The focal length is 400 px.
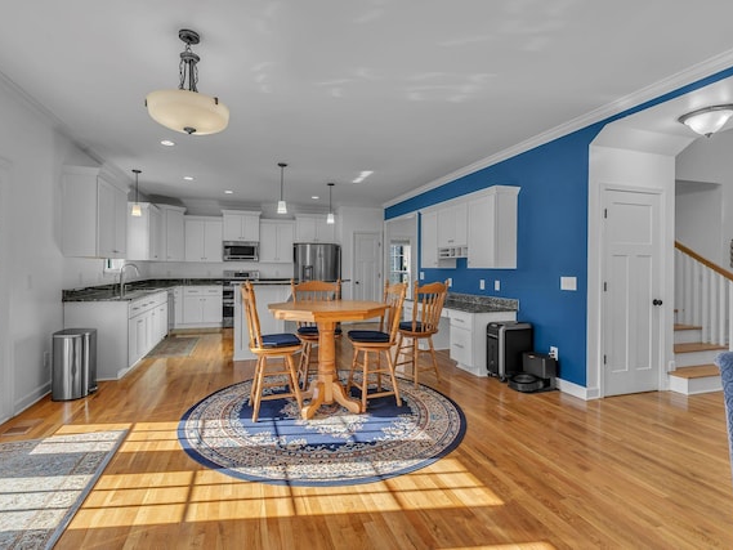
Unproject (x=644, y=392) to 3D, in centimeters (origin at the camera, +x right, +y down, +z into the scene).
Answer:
(272, 115, 397)

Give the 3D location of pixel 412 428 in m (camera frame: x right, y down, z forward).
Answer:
(0.34, 1.15, 2.98)

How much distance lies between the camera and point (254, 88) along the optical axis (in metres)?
3.01

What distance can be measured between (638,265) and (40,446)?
204 inches

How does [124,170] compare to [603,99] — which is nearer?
[603,99]

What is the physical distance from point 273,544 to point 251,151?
13.3 ft

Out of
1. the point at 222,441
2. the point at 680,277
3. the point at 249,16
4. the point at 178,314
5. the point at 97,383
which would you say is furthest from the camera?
the point at 178,314

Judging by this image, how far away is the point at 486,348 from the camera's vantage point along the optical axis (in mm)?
4476

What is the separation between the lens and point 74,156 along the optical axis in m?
4.28

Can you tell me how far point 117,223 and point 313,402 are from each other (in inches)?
136

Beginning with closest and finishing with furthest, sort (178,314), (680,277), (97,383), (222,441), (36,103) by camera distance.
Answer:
1. (222,441)
2. (36,103)
3. (97,383)
4. (680,277)
5. (178,314)

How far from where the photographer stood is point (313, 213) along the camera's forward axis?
8464 mm

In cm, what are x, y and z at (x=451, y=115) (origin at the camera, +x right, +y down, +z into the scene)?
(76, -144, 359)

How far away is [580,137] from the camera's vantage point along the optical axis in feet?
12.5

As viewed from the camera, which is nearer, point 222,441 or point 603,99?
point 222,441

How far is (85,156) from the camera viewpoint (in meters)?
4.60

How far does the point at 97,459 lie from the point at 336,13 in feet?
9.84

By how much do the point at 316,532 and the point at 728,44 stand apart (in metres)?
3.67

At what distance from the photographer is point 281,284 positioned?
17.4 feet

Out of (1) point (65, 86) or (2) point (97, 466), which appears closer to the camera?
(2) point (97, 466)

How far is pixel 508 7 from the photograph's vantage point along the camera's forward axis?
2122mm

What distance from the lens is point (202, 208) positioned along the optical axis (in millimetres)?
8094

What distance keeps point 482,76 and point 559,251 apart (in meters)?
2.01
